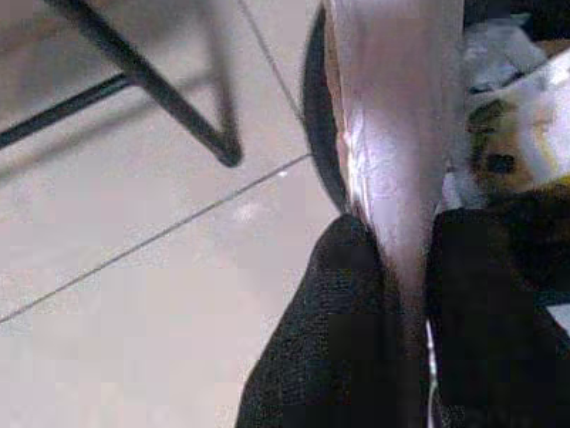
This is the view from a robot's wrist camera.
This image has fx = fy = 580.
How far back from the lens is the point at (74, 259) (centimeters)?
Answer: 69.7
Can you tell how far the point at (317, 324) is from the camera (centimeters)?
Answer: 6.7
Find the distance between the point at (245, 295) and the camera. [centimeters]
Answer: 63.7
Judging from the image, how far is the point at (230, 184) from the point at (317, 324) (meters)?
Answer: 0.580
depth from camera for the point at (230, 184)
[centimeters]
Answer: 64.2
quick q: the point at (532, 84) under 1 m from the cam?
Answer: Yes.
